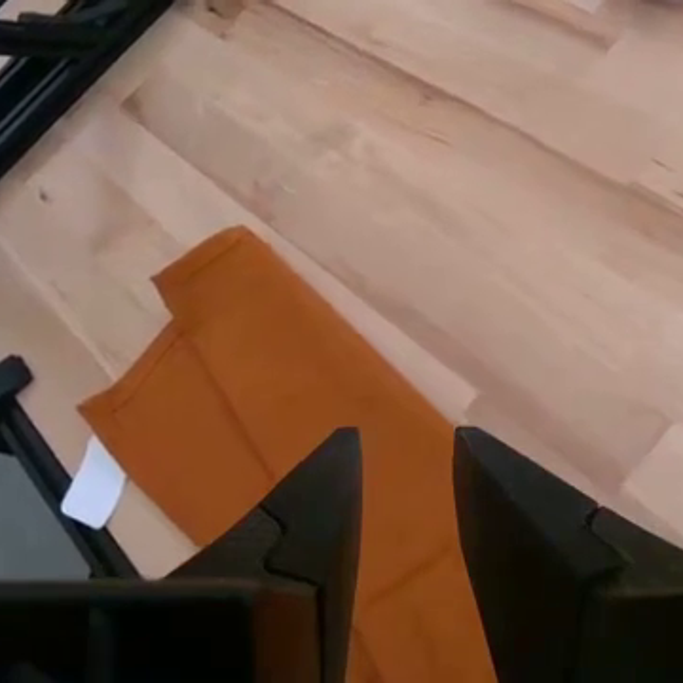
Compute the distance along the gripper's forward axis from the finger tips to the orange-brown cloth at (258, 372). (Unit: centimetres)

In the gripper's forward direction, the gap from the tips to the orange-brown cloth at (258, 372) measures 22.9 cm.

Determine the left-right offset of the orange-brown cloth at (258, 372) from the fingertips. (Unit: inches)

Measured left/right from the fingertips, the orange-brown cloth at (258, 372) sits 2.7 in to the left.

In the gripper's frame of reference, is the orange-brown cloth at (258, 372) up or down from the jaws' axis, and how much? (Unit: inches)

The up/down move of the end effector in its own frame that lines it up with the orange-brown cloth at (258, 372) is 3.3 in down.

